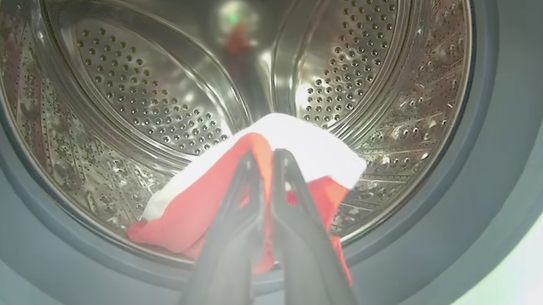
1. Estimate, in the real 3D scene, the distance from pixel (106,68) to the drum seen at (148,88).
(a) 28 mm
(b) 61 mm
(b) 61 mm
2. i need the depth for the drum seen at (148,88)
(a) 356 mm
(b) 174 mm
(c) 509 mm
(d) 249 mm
(c) 509 mm
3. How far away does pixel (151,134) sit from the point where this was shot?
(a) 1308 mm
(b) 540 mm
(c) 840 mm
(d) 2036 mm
(b) 540 mm
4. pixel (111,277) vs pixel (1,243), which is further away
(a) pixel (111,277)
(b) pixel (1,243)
(a) pixel (111,277)
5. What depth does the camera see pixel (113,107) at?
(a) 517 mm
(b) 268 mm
(a) 517 mm
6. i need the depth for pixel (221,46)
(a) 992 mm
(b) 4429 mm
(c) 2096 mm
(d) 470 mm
(d) 470 mm
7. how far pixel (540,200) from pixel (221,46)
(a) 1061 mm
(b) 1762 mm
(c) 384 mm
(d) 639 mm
(c) 384 mm
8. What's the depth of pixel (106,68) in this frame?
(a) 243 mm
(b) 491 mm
(b) 491 mm
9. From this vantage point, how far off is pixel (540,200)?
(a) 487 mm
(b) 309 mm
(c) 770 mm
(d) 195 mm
(d) 195 mm
